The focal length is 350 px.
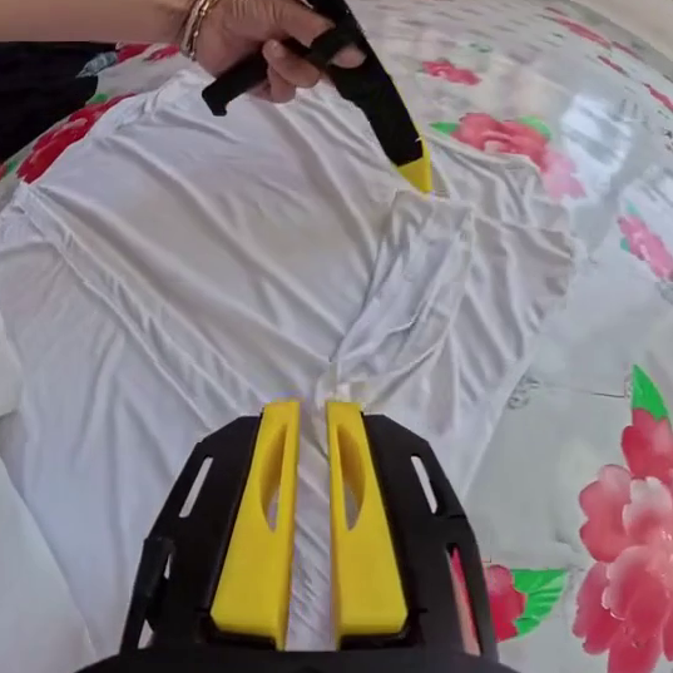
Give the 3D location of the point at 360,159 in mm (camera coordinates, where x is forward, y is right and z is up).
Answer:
(298, 23, 156)

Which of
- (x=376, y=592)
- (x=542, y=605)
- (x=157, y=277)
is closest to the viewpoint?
(x=376, y=592)

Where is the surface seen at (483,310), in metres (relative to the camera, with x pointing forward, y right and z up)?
(0.233, 0.099, 0.021)

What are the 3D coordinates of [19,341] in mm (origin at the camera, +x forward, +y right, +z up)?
(221, -262, 12)

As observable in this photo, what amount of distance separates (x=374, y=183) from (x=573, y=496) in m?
0.268

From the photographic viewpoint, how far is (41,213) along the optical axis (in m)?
0.289

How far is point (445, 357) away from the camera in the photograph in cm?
21.6

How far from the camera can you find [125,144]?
327mm

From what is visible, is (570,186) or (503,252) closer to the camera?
(503,252)

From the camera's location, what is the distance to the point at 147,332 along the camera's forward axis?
0.220 metres

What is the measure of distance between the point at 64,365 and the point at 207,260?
0.132 meters

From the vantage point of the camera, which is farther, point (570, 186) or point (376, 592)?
point (570, 186)

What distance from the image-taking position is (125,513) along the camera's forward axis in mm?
165

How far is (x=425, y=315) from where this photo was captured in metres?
0.228

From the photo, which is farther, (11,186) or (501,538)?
(11,186)

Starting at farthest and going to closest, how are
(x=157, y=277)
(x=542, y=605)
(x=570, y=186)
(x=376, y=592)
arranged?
(x=570, y=186)
(x=157, y=277)
(x=542, y=605)
(x=376, y=592)

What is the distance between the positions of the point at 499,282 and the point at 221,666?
10.37 inches

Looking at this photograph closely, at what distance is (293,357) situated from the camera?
21.2 cm

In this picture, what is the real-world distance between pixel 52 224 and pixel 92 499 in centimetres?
27.9

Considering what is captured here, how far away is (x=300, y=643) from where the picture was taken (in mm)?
137

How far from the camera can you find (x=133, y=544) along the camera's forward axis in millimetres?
157

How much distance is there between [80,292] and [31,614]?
0.808 ft

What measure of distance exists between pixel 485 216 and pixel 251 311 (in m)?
0.200
